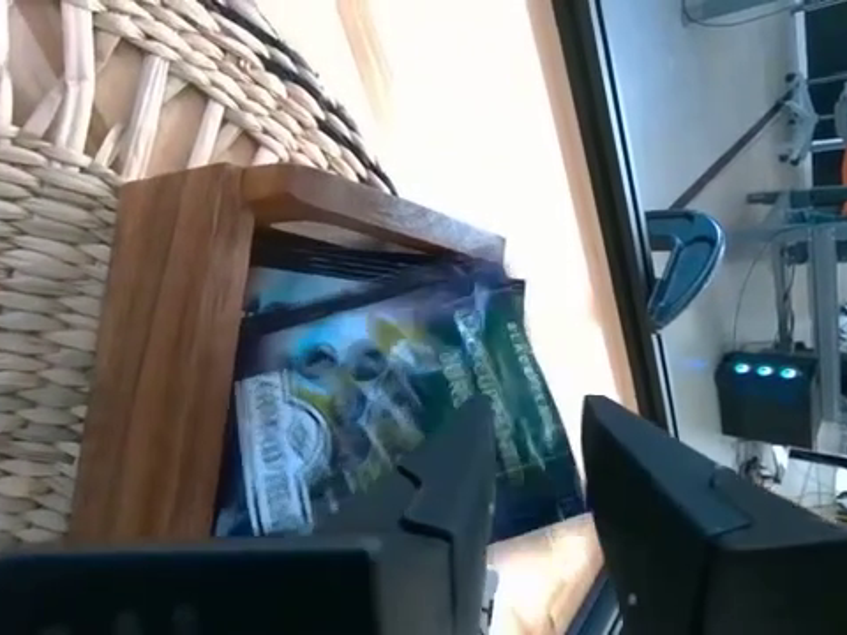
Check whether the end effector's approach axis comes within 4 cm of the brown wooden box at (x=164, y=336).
no
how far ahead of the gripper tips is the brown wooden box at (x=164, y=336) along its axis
about 10 mm
